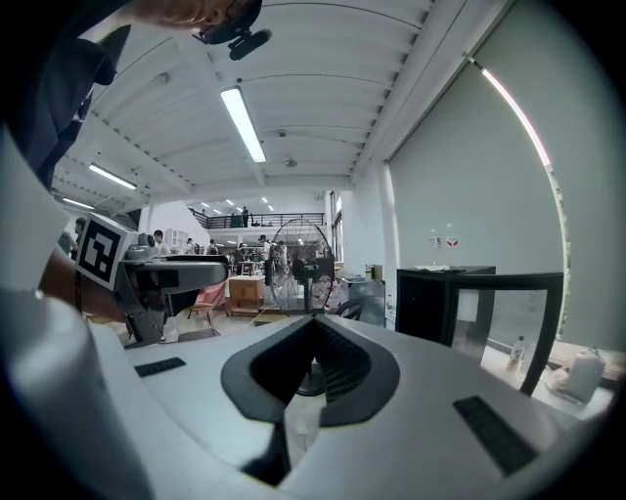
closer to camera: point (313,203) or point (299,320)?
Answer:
point (299,320)
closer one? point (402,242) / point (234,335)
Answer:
point (234,335)
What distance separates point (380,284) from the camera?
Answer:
1.88 meters
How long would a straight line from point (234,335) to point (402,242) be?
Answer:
2.11 meters
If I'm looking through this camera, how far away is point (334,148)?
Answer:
2.26 meters
